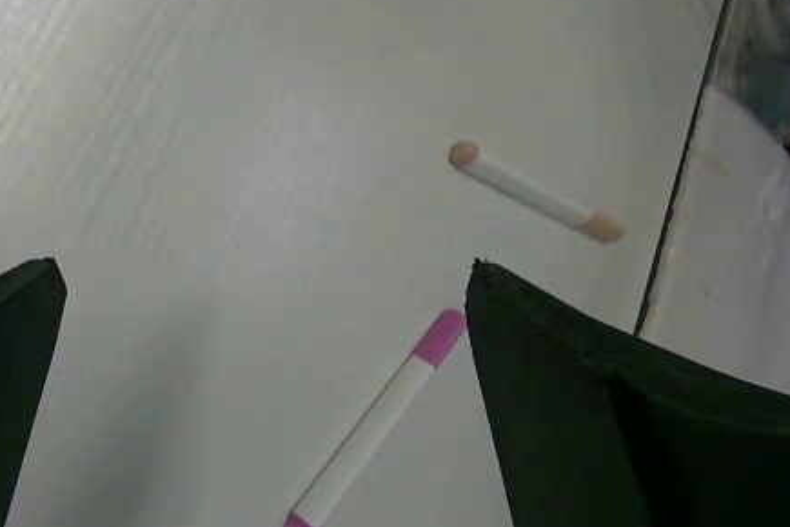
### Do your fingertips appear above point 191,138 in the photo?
no

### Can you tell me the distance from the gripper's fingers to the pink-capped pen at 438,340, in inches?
7.9

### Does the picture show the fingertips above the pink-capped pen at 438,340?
yes

